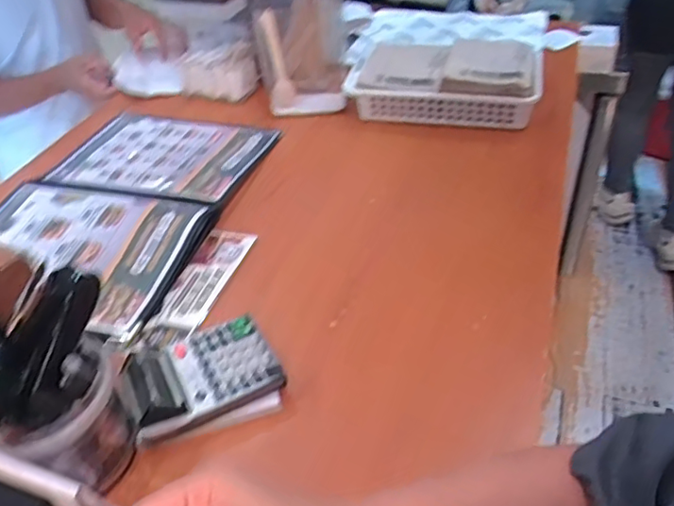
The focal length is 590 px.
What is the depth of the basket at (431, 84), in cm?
97.8
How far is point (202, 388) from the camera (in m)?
0.540
